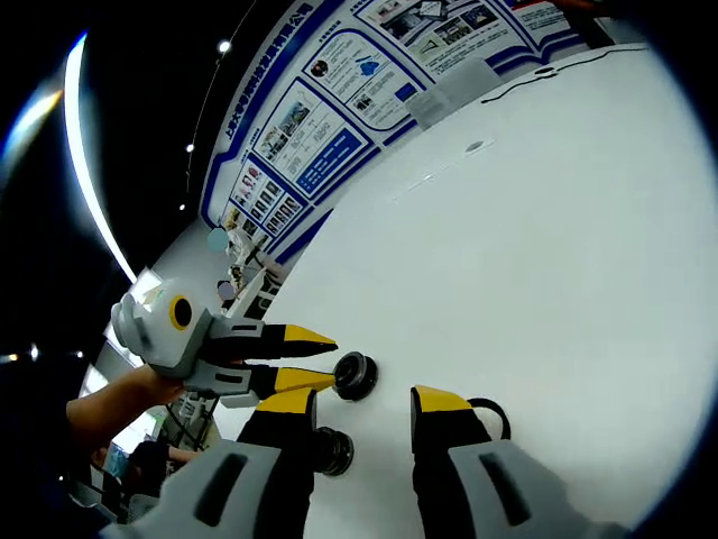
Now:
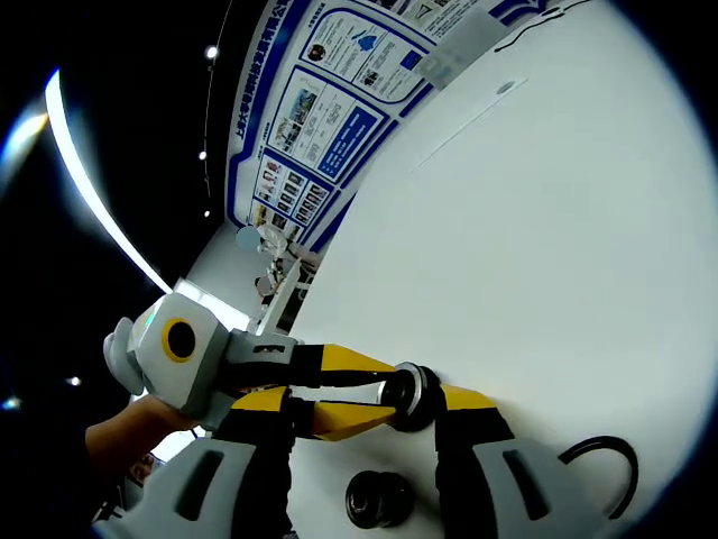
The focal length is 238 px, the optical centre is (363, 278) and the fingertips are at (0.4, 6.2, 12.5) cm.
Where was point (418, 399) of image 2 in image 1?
[361, 378]
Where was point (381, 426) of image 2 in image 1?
[327, 390]
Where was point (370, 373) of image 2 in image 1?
[318, 344]
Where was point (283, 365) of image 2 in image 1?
[256, 338]
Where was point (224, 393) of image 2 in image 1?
[207, 362]
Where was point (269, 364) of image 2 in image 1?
[245, 338]
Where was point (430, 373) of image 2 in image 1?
[371, 361]
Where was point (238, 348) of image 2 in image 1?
[219, 327]
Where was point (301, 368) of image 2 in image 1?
[269, 342]
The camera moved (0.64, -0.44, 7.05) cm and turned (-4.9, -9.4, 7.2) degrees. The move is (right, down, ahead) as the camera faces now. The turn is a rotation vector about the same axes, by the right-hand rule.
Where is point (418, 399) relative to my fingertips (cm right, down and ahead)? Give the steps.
Same point in image 1: (361, 378)
Lens distortion: too large to triangulate
Depth ≈ 11.7 cm
Right of the camera ≈ 3.0 cm
Down from the camera ≈ 6.7 cm
Offset = (right, down, depth) − fingertips = (3.0, 6.7, 11.7) − (0.4, 6.2, 12.5) = (2.6, 0.5, -0.8) cm
Would closing now pinch that exact spot? maybe
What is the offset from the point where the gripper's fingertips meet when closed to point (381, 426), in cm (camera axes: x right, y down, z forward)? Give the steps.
Same point in image 1: (327, 390)
Lens distortion: too large to triangulate
Depth ≈ 15.1 cm
Right of the camera ≈ 1.4 cm
Down from the camera ≈ 10.9 cm
Offset = (right, down, depth) − fingertips = (1.4, 10.9, 15.1) − (0.4, 6.2, 12.5) = (1.0, 4.7, 2.6) cm
Would closing now pinch that exact spot? no
